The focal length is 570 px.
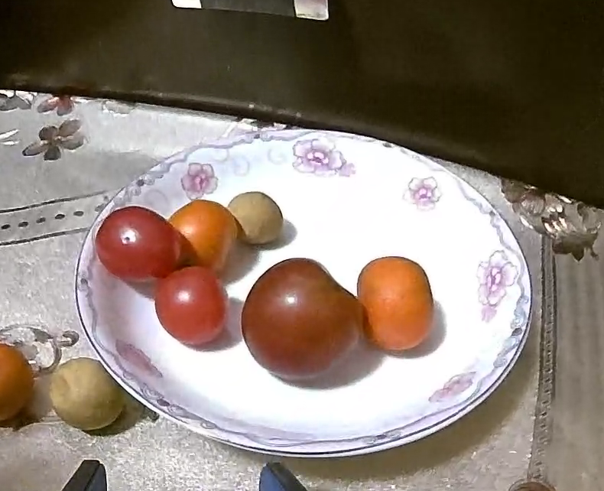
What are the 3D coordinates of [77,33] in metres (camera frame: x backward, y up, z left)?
(-0.339, 0.147, 0.141)

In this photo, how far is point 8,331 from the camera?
0.723 feet

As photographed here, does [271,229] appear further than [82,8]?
No

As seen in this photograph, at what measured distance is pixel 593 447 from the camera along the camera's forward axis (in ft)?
0.632

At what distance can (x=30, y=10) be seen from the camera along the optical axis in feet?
1.095

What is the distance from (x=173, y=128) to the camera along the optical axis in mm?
340

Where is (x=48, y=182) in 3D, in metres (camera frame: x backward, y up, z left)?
(-0.304, 0.040, 0.144)

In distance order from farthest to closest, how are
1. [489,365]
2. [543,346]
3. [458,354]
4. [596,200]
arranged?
[596,200] → [543,346] → [458,354] → [489,365]

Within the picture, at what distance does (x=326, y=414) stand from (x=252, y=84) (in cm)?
21.2

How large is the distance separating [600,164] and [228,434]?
25.3cm

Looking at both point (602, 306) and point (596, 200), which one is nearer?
point (602, 306)

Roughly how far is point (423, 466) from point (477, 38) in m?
0.209

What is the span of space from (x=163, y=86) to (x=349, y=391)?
24.0cm

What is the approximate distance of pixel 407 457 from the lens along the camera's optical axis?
7.40 inches

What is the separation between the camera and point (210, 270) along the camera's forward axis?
0.753ft

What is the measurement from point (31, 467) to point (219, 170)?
16.4 centimetres

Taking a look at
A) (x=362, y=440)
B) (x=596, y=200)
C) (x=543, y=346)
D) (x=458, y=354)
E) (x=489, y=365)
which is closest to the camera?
(x=362, y=440)

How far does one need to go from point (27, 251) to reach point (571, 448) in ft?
0.864

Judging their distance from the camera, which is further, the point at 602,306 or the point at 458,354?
the point at 602,306

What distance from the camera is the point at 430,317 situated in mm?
202

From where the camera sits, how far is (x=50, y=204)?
0.948 feet

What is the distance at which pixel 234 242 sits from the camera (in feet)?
0.788

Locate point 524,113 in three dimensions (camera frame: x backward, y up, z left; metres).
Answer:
(-0.287, 0.074, -0.123)
